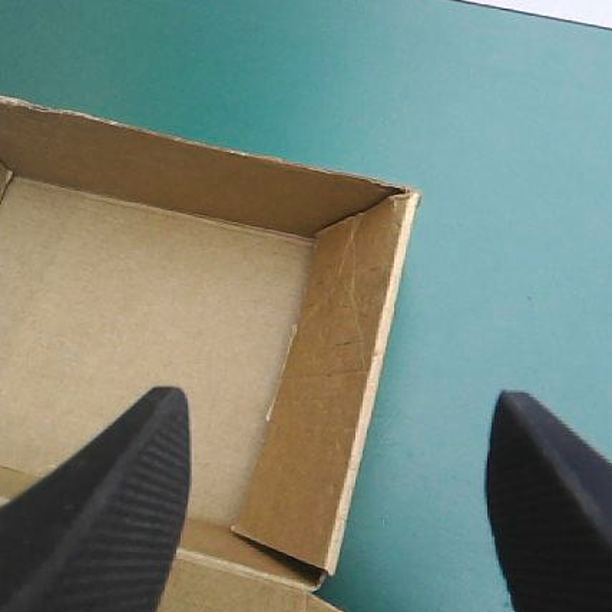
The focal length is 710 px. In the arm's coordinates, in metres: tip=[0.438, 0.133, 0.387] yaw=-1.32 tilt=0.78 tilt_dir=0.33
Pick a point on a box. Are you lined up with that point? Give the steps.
Box: pixel (72, 261)
Spot straight below the gripper: (371, 525)
Gap right in the picture ≈ -0.190 m
Gap up in the picture ≈ 0.156 m
Picture right, in the arm's axes = (cos(yaw), sin(yaw)) = (cos(-1.32), sin(-1.32)) = (0.248, -0.969)
Picture up, in the arm's axes = (-sin(yaw), cos(yaw)) = (0.969, 0.248)
Move = gap right × picture right + gap up × picture up = -0.190 × (0.248, -0.969) + 0.156 × (0.969, 0.248) = (0.104, 0.223) m
Goal = tip + move = (0.438, 0.133) + (0.104, 0.223) = (0.542, 0.356) m
Distance to move = √(0.104² + 0.223²) = 0.246 m
Lined up (within 0.02 m)? 0.246 ≥ 0.02, so no
